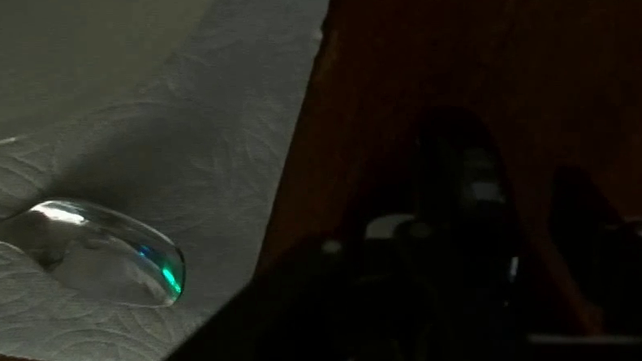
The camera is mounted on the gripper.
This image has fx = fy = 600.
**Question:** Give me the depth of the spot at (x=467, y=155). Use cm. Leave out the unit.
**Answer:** 17.1

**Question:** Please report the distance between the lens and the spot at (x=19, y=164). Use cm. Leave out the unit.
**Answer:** 21.7

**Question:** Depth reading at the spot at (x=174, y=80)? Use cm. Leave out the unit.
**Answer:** 20.6

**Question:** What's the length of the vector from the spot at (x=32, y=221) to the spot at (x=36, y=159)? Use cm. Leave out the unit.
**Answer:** 2.4

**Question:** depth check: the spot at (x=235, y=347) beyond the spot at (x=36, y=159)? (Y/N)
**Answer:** N

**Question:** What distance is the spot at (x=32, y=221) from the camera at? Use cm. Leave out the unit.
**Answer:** 22.6

